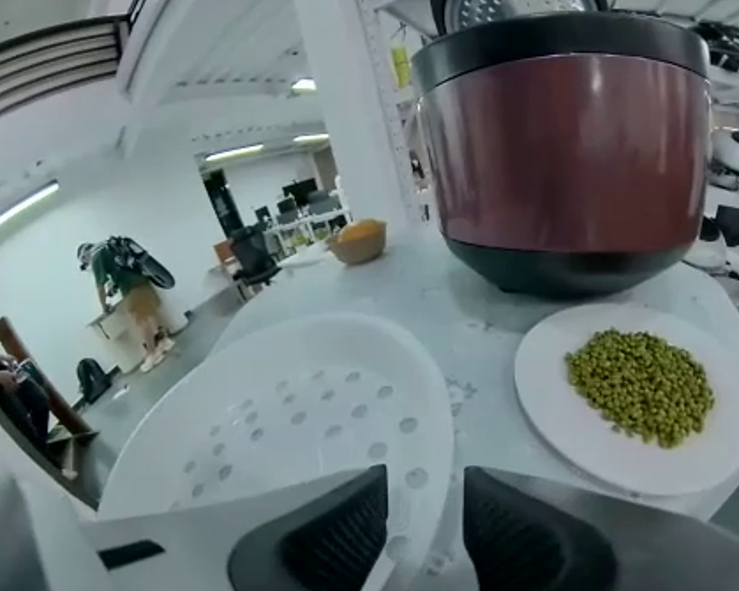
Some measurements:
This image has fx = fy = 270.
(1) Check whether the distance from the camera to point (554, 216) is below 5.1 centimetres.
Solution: No.
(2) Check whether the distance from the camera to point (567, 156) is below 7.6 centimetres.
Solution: No.
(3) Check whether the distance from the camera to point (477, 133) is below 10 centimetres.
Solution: No.
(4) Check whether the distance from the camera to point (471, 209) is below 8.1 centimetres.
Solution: No.
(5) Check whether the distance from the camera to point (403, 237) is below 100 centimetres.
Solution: Yes.
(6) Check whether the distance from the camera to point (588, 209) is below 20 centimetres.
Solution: Yes.
